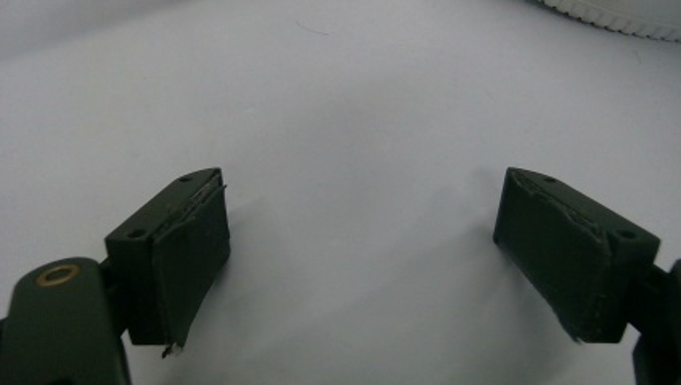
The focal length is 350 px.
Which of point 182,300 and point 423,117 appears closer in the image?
point 182,300

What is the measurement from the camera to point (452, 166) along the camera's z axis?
0.116 meters

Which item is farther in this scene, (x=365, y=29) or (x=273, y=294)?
(x=365, y=29)

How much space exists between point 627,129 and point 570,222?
82 millimetres

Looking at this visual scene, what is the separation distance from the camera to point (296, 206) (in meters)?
0.110

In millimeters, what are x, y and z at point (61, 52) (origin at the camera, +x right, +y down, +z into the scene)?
(-113, -57, 140)

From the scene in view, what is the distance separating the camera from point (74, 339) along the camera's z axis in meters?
0.048

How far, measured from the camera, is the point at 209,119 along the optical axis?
125 mm

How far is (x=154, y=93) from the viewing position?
130mm

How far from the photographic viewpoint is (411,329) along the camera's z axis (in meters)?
0.094

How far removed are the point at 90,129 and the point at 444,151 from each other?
0.125 meters

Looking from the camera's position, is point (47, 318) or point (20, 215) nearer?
point (47, 318)

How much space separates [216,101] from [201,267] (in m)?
0.072

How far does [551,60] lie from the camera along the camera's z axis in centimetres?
13.7

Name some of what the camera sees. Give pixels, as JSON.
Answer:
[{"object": "sneaker sole", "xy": [611, 13]}]

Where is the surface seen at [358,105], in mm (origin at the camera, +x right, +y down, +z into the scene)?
(7, -32, 127)

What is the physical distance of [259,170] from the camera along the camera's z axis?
116 millimetres

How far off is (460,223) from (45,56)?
171mm
